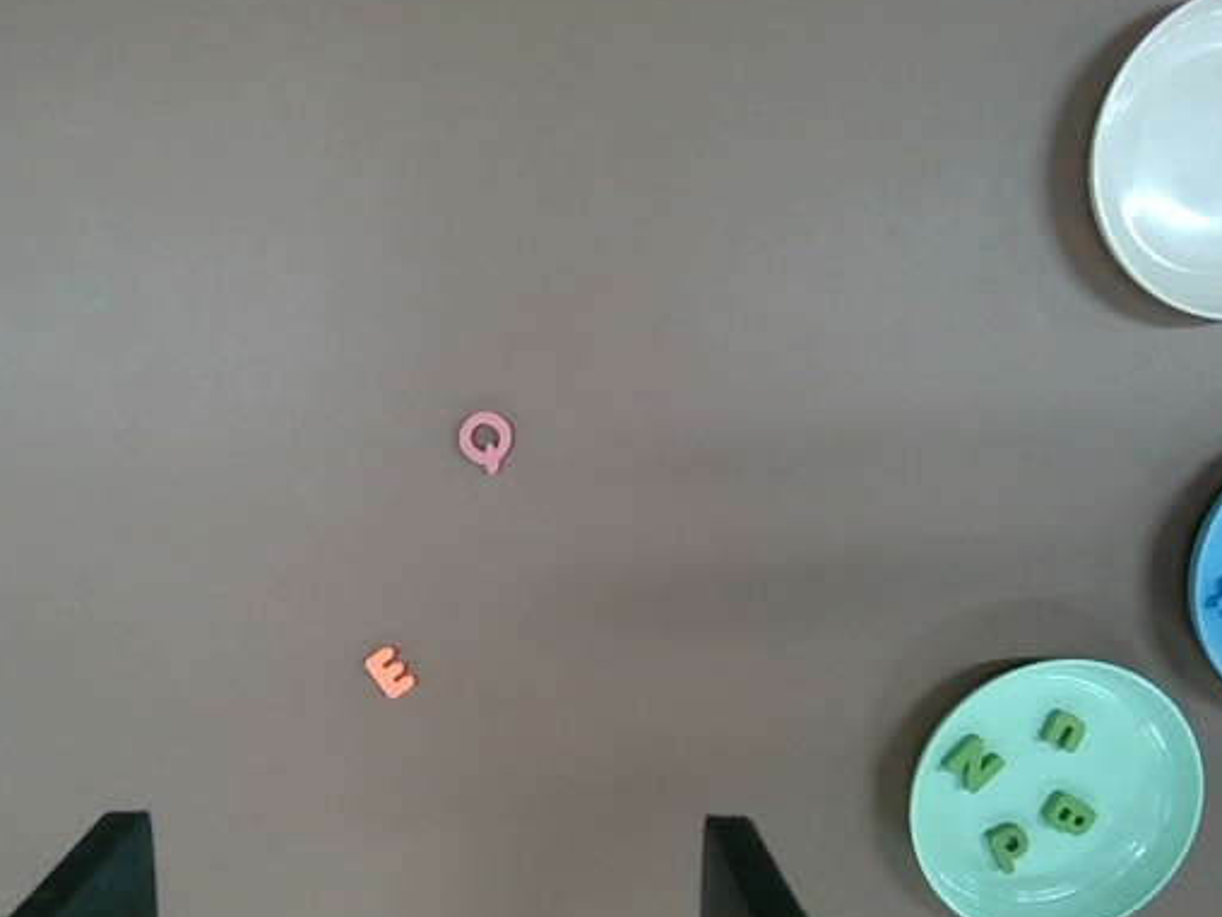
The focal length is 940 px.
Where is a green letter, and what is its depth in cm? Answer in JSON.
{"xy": [973, 764], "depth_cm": 63.1}
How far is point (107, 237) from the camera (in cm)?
57.7
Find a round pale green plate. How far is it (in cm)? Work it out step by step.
Pixel: (1134, 768)
Opposite edges: (910, 800), (1201, 800)
Span in pixels = 1201 − 910 = 291 px
Actual span ≈ 19.4 cm
Depth = focal length × actual span ÷ span in pixels = 940 × 19.4 ÷ 291 = 62.7 cm
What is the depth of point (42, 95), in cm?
56.4
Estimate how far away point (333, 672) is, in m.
0.622
